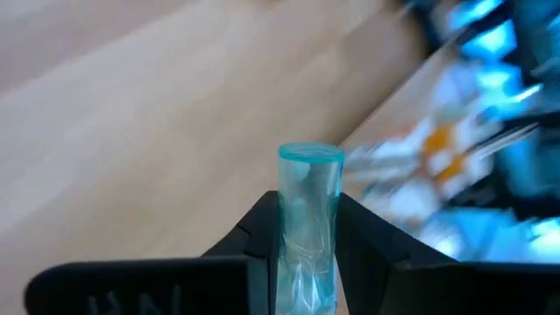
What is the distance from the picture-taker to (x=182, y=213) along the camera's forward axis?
0.311 meters

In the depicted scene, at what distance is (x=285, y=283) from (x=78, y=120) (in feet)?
0.897

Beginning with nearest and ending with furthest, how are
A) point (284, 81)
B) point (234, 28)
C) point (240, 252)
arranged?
point (240, 252) < point (234, 28) < point (284, 81)

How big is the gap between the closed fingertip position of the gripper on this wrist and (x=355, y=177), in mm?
286

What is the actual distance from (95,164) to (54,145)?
0.121 feet

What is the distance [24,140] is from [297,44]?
1.095 feet

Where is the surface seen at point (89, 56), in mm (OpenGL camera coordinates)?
(-191, 103, -278)

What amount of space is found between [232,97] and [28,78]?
0.194m

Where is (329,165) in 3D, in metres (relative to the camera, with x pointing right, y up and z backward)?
(0.015, -0.002, -0.093)

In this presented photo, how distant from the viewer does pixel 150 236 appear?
292 millimetres

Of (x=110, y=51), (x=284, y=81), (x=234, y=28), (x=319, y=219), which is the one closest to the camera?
(x=319, y=219)

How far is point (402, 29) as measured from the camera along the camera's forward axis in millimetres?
547

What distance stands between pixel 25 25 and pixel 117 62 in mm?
75

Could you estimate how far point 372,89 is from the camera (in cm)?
48.5

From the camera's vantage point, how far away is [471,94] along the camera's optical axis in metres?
0.570

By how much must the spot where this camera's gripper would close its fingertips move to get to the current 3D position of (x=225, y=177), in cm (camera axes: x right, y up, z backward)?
(-7.8, -0.1, -22.9)

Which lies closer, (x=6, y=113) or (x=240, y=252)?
(x=240, y=252)

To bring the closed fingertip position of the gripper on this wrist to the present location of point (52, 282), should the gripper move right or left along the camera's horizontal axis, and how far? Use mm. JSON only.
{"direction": "left", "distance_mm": 39}

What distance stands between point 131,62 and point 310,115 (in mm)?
234

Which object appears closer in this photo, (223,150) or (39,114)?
(39,114)

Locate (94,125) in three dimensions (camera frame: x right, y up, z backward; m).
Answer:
(-0.185, 0.034, -0.275)

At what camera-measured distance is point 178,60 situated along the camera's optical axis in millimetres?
322

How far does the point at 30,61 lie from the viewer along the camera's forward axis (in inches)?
10.01

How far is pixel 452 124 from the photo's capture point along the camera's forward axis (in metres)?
0.515

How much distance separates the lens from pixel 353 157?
371 millimetres

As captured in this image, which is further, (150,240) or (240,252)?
(150,240)

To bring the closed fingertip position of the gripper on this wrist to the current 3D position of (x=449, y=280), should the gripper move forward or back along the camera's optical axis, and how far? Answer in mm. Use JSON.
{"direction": "back", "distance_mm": 68}
